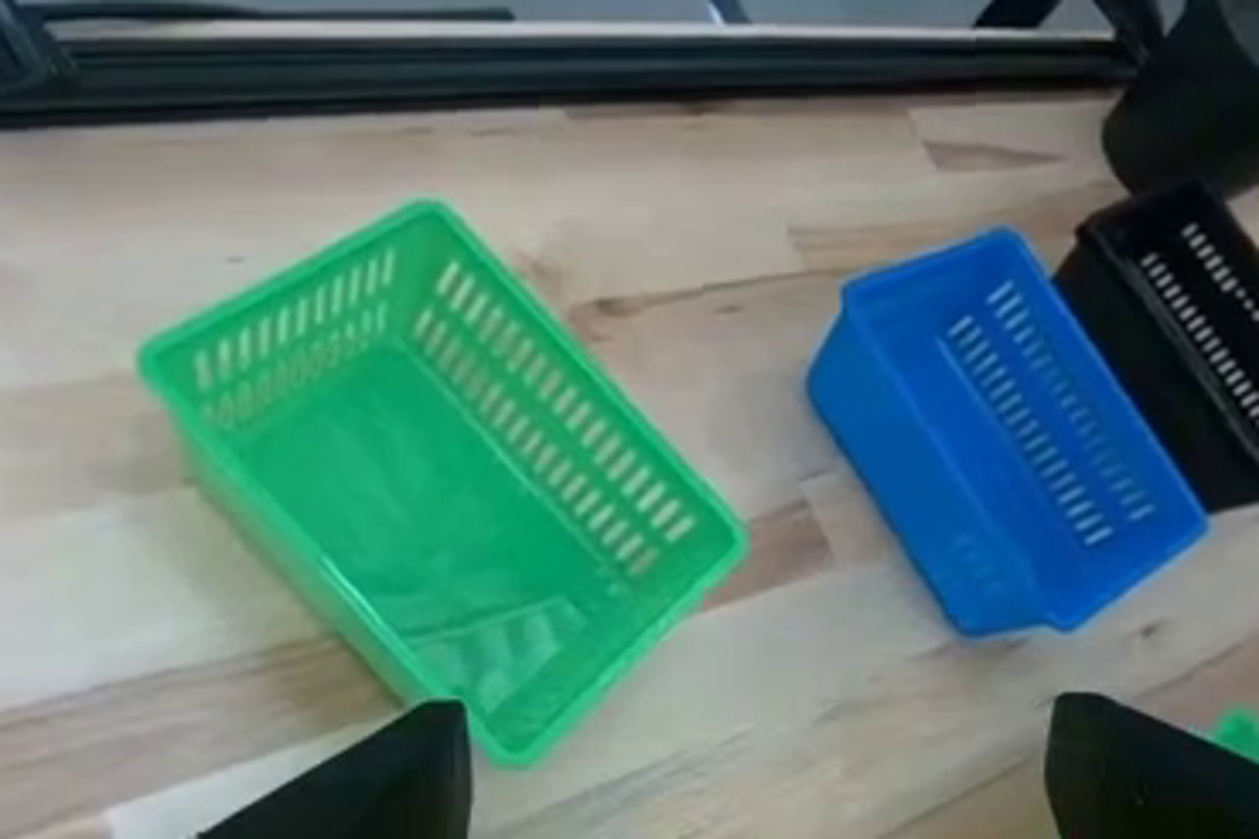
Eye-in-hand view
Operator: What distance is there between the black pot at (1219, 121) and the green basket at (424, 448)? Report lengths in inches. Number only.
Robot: 18.2
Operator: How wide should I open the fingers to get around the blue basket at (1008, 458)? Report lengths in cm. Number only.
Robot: 15.8
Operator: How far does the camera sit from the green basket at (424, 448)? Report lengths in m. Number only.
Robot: 0.377
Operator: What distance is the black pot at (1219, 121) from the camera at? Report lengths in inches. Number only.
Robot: 22.5
